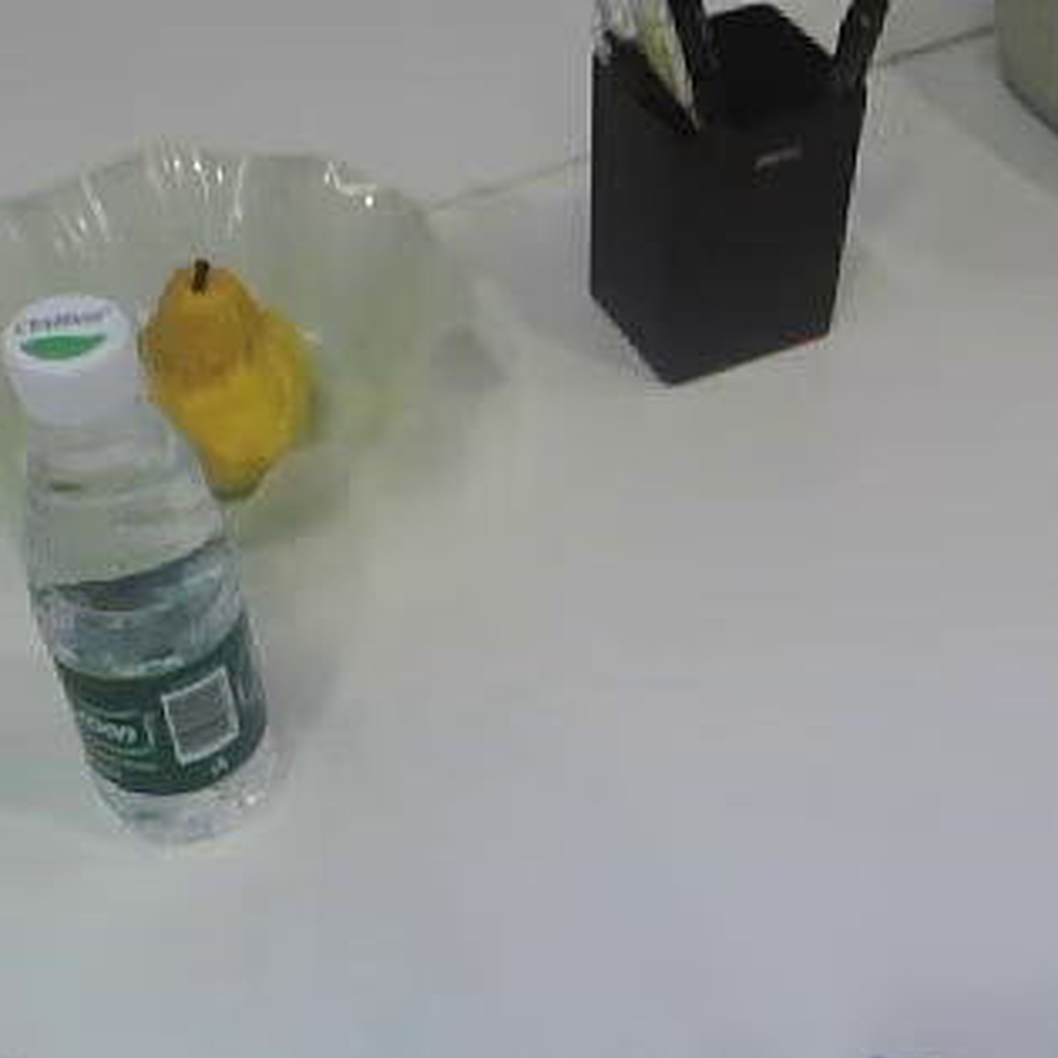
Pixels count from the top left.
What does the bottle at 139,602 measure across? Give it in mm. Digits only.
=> 55
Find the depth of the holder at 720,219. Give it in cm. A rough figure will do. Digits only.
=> 59
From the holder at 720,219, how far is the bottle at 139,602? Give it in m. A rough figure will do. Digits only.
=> 0.28
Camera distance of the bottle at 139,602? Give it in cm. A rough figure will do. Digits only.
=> 44
